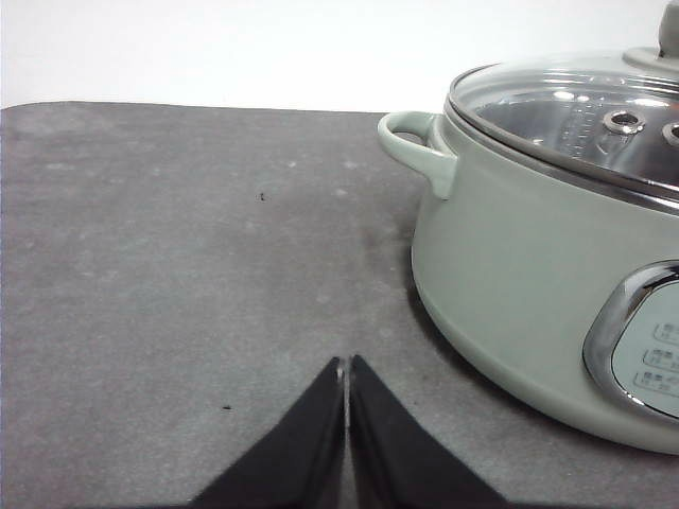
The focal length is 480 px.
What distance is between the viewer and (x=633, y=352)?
0.195 m

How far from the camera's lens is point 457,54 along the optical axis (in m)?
0.699

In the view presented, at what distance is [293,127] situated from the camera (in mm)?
648

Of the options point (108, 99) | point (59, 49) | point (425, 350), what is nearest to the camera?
point (425, 350)

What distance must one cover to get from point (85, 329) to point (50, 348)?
22mm

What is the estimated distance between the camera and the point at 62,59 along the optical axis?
2.131ft

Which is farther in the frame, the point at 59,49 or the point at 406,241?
the point at 59,49

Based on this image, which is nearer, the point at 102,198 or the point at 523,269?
the point at 523,269

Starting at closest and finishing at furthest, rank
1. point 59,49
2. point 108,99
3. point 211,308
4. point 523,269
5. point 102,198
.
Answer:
point 523,269 → point 211,308 → point 102,198 → point 59,49 → point 108,99

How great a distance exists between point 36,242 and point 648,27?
81.7 cm

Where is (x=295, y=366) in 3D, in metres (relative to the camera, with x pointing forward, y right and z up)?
(0.283, -0.034, -0.066)

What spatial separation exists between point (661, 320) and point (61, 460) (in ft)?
0.872

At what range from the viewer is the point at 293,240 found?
1.318ft

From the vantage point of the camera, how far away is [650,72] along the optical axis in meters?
0.253

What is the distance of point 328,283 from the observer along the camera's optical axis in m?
0.354

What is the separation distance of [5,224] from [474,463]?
15.66 inches

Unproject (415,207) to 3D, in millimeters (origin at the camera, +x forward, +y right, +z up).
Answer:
(469, 61, 45)

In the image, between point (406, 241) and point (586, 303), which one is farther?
point (406, 241)

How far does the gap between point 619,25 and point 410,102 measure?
0.314 meters

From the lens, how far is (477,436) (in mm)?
249

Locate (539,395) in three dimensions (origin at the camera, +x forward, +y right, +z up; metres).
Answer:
(0.237, 0.091, -0.069)

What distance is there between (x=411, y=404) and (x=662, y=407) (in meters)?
0.117

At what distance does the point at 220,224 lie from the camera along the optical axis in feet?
1.367
